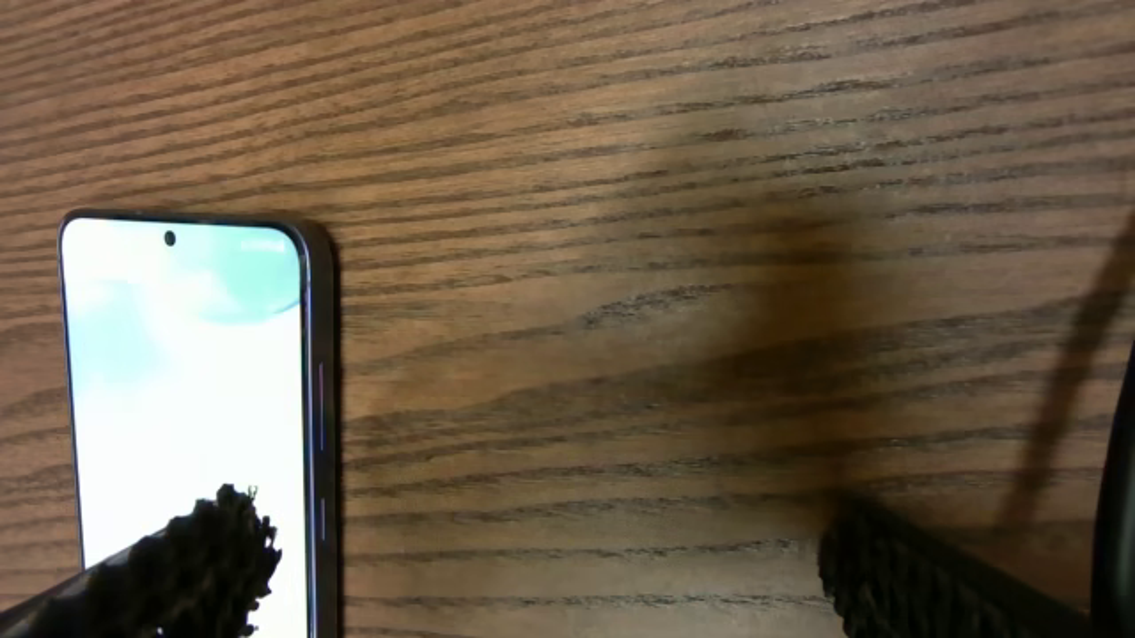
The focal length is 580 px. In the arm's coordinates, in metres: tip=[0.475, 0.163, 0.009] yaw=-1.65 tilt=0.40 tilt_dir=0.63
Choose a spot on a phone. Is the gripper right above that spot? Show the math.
Phone: pixel (199, 293)
Going straight down, the gripper lands at: (585, 486)
Error right in the image ≈ -0.085 m
Error up in the image ≈ 0.036 m
Image right, in the arm's axes = (cos(yaw), sin(yaw)) = (cos(-1.65), sin(-1.65)) = (-0.079, -0.997)
Image up, in the arm's axes = (-sin(yaw), cos(yaw)) = (0.997, -0.079)
Move = error right × image right + error up × image up = -0.085 × (-0.079, -0.997) + 0.036 × (0.997, -0.079) = (0.043, 0.082) m
New position = tip + move = (0.475, 0.163) + (0.043, 0.082) = (0.518, 0.245) m
Length of the move = √(0.043² + 0.082²) = 0.093 m
Lined up (within 0.02 m)? 0.093 ≥ 0.02, so no
